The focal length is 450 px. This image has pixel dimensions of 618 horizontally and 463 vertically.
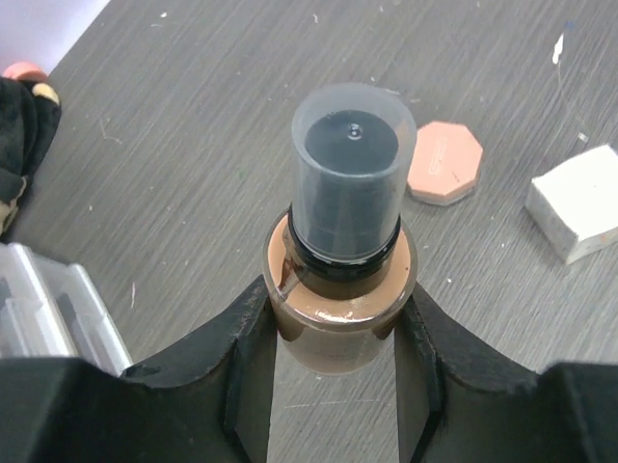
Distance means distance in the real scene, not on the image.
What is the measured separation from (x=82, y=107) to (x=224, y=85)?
0.641ft

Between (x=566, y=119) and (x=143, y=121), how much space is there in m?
0.429

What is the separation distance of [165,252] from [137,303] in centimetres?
5.4

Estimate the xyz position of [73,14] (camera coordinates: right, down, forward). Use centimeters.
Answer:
(-31.0, -28.8, 61.2)

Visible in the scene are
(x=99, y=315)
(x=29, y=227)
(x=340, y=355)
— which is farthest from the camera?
(x=29, y=227)

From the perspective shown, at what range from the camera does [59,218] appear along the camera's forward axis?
507mm

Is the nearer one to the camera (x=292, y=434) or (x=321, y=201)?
(x=321, y=201)

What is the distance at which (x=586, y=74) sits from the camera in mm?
361

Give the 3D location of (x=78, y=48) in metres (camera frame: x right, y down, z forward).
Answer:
(-0.302, -0.241, 0.607)

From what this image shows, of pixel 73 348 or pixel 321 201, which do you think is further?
pixel 73 348

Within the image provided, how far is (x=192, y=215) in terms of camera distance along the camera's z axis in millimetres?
448

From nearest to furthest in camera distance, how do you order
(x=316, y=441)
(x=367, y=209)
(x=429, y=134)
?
1. (x=367, y=209)
2. (x=316, y=441)
3. (x=429, y=134)

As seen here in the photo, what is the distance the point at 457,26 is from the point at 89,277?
17.25 inches

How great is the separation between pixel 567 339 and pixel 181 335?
1.026 ft

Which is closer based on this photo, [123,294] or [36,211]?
[123,294]

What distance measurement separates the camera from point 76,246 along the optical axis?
48.5 centimetres

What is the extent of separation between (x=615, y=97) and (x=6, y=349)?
0.488m

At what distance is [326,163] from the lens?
0.071 meters

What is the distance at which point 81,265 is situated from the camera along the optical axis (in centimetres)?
47.4

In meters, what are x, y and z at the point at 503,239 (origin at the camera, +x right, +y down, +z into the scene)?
(0.151, 0.006, 0.338)

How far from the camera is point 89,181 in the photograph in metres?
0.513

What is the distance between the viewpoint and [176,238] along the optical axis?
44.6 centimetres

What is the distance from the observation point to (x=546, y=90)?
1.206ft
